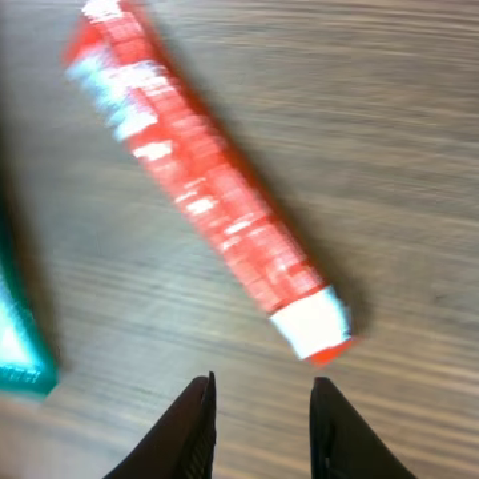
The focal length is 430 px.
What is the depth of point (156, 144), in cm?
15.5
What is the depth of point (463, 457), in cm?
18.7
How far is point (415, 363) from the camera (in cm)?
17.3
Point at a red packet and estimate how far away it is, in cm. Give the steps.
Location: (116, 59)
Opposite edges: (176, 204), (241, 158)
Apparent size = √((241 - 176)² + (204 - 158)²) = 80 px
Physical size ≈ 3.0 cm
Depth = focal length × physical size / apparent size = 430 × 3.0 / 80 = 16.1 cm
